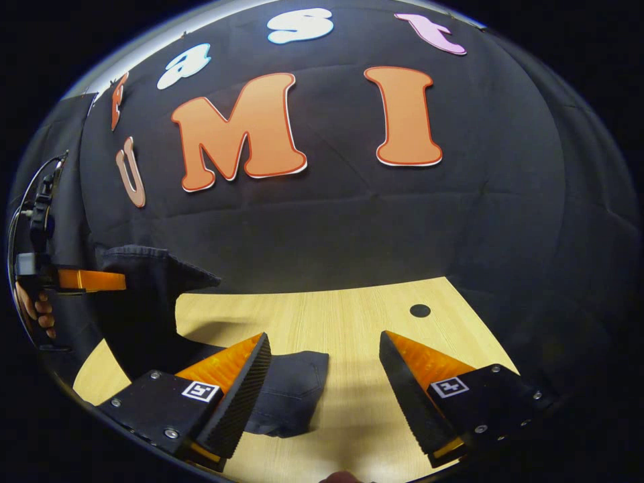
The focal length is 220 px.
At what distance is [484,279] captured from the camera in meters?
0.57

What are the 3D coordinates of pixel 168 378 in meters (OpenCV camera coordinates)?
(-0.073, 0.074, 0.062)

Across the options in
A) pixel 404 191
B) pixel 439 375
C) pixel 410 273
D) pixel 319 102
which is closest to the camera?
pixel 439 375

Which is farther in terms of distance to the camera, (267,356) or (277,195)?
(277,195)

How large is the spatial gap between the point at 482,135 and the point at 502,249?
397 millimetres

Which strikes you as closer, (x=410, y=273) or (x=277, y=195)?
(x=277, y=195)

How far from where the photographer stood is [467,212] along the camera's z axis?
48.7 centimetres

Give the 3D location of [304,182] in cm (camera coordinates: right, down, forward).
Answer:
(-3.9, -14.8, 45.9)

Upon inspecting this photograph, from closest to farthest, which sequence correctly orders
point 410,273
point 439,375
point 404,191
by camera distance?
point 439,375 → point 404,191 → point 410,273

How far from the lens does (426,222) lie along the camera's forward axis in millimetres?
506

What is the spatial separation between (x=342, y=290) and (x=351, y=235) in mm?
195

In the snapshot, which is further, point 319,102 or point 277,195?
point 277,195

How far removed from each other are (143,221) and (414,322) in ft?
2.95

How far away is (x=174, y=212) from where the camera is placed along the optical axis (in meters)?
0.53

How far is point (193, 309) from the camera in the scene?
56.3cm

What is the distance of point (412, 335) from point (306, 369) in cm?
23.5

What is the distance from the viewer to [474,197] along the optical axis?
1.518 feet

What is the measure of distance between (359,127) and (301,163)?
6.08 inches

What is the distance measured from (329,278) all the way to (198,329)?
0.41 metres

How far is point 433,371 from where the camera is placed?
0.270 ft

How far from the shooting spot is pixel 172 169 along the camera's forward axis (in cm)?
46.0

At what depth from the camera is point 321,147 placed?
1.371ft

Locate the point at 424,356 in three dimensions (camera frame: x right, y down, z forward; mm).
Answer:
(62, 77, 100)
